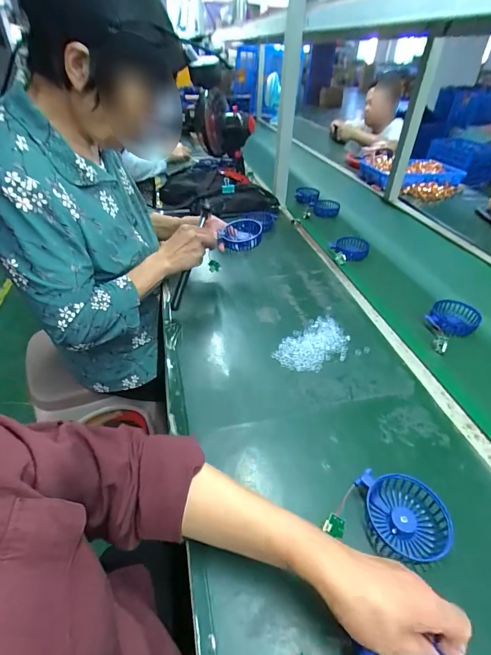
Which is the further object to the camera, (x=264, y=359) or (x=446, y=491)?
(x=264, y=359)

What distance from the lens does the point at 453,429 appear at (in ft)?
1.620

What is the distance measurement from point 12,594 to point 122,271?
51.9 cm

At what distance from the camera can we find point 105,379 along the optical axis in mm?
766

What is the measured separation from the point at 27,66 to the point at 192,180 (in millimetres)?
672

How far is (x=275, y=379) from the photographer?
0.580 metres

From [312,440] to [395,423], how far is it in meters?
0.129

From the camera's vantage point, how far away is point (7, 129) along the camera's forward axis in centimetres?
48.9

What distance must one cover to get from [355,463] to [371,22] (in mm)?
847

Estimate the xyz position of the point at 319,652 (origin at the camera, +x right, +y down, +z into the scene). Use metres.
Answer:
(0.070, 0.304, 0.318)

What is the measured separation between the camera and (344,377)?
570mm

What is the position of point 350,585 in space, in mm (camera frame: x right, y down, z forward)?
(87, 212, 279)

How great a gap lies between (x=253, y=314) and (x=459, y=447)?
41.2 cm

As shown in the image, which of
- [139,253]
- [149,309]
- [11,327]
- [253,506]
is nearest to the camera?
[253,506]

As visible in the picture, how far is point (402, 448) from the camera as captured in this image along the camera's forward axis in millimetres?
480

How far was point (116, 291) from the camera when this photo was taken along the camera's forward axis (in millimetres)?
600

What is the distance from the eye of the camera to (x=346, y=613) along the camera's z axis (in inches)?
10.79

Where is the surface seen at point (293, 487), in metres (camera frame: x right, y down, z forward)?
(0.067, 0.224, 0.475)

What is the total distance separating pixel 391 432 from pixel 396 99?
2235 mm

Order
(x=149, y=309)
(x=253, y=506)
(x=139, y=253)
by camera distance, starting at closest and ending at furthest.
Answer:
1. (x=253, y=506)
2. (x=139, y=253)
3. (x=149, y=309)

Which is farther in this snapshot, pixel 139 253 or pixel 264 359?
pixel 139 253

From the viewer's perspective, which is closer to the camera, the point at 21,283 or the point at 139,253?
the point at 21,283

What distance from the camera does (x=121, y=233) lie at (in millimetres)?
652
